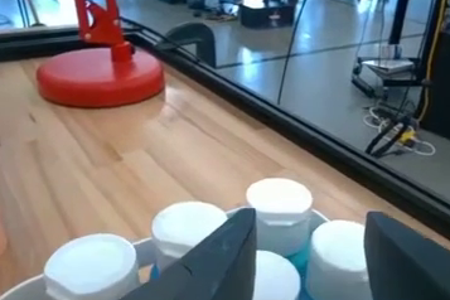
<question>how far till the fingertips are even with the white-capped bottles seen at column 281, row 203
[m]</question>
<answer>0.047</answer>
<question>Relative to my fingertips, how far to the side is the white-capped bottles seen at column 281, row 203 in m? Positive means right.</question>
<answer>-0.010</answer>
